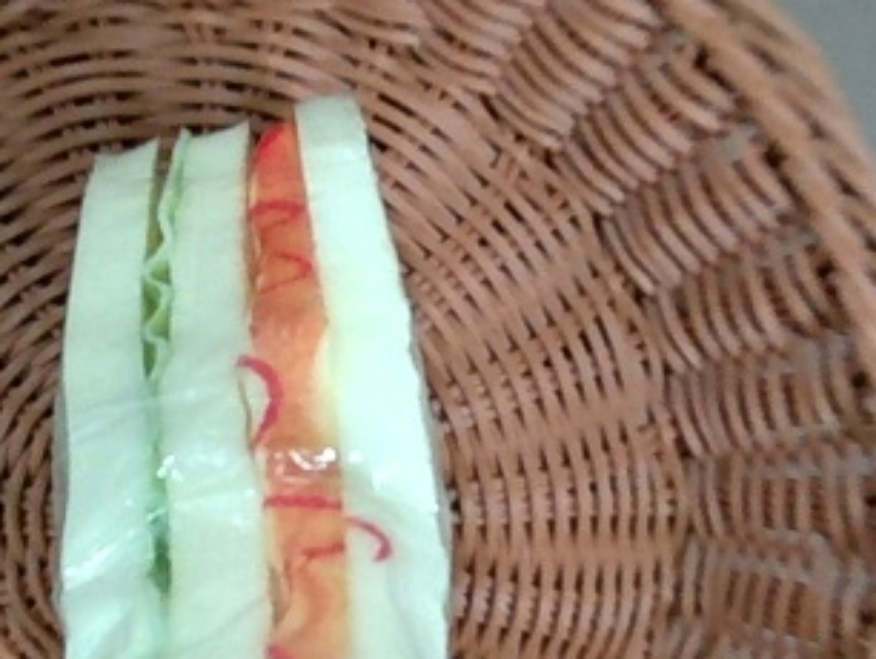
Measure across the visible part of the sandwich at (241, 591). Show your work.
Actual span ~ 4.9 cm
Endpoints: (58, 591), (450, 591)
Apparent span = 450 - 58 = 392 px
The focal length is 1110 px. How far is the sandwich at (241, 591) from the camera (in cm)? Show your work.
Distance from the camera = focal length * actual span / apparent span = 1110 * 4.9 / 392 = 13.9 cm
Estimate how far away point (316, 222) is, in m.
0.157
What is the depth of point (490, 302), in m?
0.230
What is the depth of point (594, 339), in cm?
23.3
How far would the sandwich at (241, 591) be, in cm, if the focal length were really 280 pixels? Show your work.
Distance from the camera = focal length * actual span / apparent span = 280 * 4.9 / 392 = 3.5 cm
